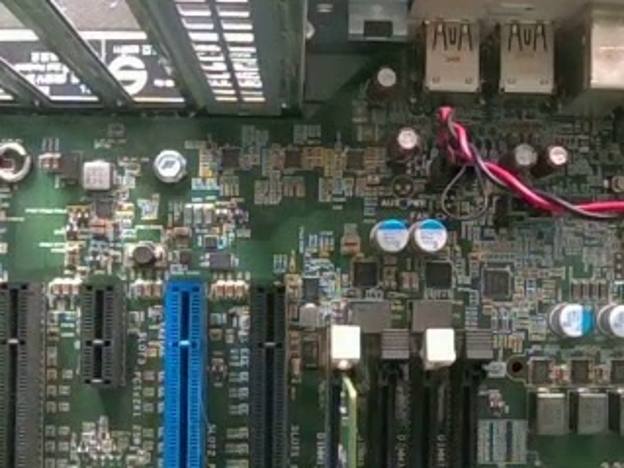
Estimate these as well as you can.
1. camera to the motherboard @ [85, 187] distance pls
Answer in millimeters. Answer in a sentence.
Looking through the camera, the motherboard @ [85, 187] is about 194 millimetres away.
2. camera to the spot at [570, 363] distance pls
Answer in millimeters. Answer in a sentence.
Looking through the camera, the spot at [570, 363] is about 194 millimetres away.
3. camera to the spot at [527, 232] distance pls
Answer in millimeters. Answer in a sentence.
Looking through the camera, the spot at [527, 232] is about 197 millimetres away.
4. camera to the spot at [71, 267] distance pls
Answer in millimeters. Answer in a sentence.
Looking through the camera, the spot at [71, 267] is about 194 millimetres away.
